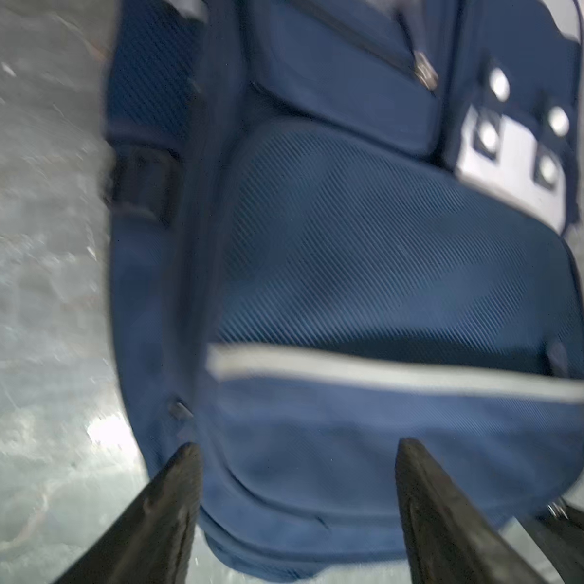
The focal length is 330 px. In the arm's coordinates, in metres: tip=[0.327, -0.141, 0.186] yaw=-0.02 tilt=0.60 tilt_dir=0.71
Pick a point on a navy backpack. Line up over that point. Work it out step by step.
Navy backpack: at (348, 302)
Spot straight below the gripper: (256, 411)
Gap right in the image ~ 0.043 m
Gap up in the image ~ 0.038 m
Image right, in the arm's axes = (cos(yaw), sin(yaw)) = (cos(-0.02), sin(-0.02)) = (1.000, -0.020)
Image up, in the arm's axes = (-sin(yaw), cos(yaw)) = (0.020, 1.000)
Move = gap right * image right + gap up * image up = 0.043 * (1.000, -0.020) + 0.038 * (0.020, 1.000) = (0.044, 0.037) m
Goal = tip + move = (0.327, -0.141) + (0.044, 0.037) = (0.371, -0.104) m
Distance to move = sqrt(0.044**2 + 0.037**2) = 0.057 m
Already lined up (within 0.02 m)? 0.057 >= 0.02, so no
